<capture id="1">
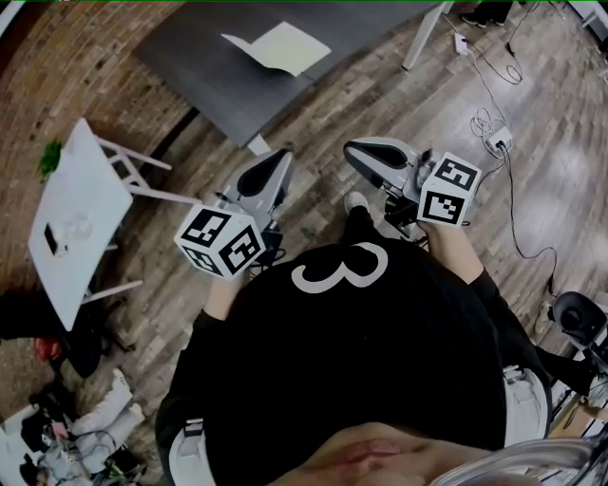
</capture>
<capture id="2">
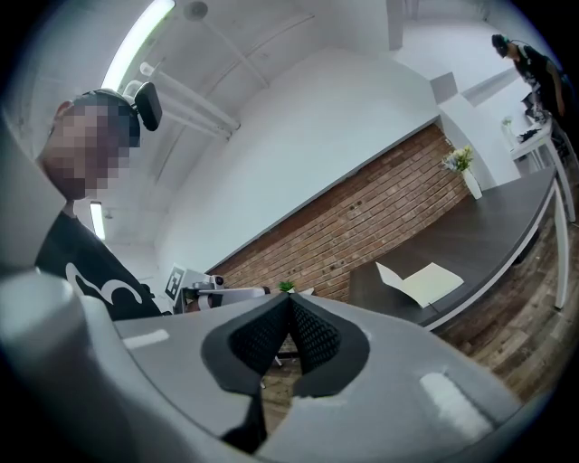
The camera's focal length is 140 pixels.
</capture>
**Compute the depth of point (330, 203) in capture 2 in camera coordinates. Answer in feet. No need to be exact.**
4

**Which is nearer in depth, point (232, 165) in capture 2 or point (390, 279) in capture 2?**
point (390, 279) in capture 2

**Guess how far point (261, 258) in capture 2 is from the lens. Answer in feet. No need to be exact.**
5

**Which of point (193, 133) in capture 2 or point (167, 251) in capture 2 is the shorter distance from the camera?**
point (193, 133) in capture 2

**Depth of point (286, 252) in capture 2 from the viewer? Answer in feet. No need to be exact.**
4

